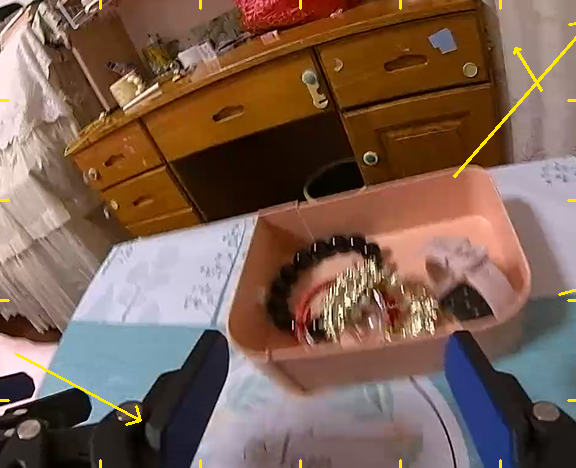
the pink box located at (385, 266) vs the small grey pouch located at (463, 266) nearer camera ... The small grey pouch.
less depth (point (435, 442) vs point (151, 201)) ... Point (435, 442).
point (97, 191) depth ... 1218 mm.
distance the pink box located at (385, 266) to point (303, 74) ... 618 mm.
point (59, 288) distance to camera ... 1364 mm.
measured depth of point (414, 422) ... 175 mm.
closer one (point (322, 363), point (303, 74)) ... Point (322, 363).
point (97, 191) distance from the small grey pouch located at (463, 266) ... 1312 mm.
